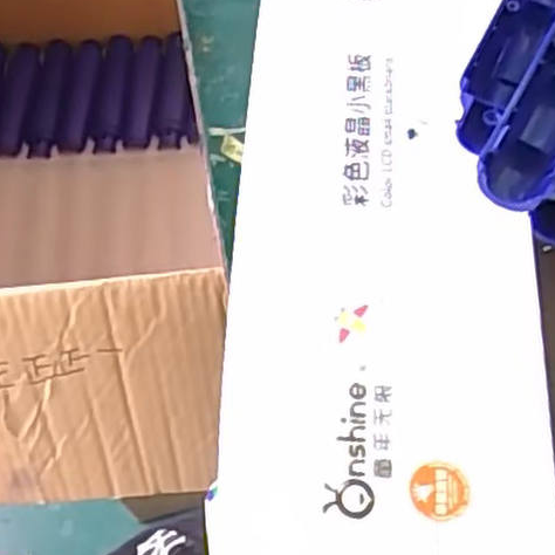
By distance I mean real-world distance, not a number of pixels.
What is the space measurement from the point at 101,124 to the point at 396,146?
0.660 metres

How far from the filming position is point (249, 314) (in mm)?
361

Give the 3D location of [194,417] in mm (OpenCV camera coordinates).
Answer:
(-56, 94, 585)

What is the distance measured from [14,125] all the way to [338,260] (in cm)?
72.7

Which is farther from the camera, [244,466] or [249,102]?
[249,102]

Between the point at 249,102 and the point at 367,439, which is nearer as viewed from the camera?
the point at 367,439

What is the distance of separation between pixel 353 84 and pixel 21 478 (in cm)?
37.0

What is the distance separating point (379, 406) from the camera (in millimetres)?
338

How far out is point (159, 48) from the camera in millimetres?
1064

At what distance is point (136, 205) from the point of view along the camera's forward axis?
1.028 meters

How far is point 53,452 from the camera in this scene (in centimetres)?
60.1

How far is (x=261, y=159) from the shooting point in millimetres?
408

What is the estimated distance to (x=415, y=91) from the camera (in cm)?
42.2

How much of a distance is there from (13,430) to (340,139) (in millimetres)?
322

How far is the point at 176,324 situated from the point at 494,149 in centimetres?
25.5

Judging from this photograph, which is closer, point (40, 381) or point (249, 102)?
point (249, 102)

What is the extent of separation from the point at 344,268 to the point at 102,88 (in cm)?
74.0

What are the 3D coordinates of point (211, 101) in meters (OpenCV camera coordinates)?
(-0.033, -0.088, 0.430)

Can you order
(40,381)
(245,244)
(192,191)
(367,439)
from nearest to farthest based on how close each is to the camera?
(367,439) → (245,244) → (40,381) → (192,191)

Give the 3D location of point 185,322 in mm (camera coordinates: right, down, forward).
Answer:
(-58, 28, 544)

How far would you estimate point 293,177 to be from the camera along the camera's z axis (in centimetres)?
40.0

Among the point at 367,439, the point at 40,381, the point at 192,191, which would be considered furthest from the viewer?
the point at 192,191

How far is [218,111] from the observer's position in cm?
42.4
